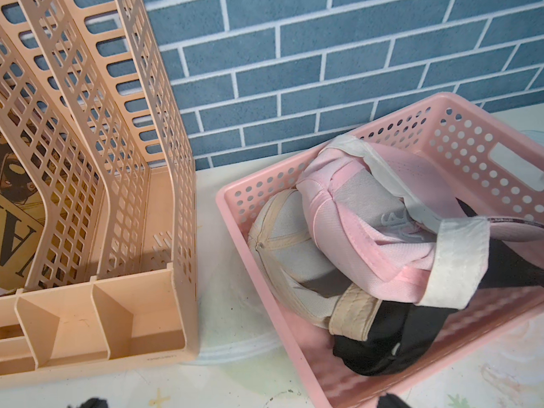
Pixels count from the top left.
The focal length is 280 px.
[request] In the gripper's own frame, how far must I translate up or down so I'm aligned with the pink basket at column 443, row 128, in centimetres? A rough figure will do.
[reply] up by 4
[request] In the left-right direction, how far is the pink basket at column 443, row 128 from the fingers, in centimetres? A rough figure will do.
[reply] right by 28
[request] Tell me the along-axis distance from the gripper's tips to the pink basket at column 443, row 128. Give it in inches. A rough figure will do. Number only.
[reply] 14
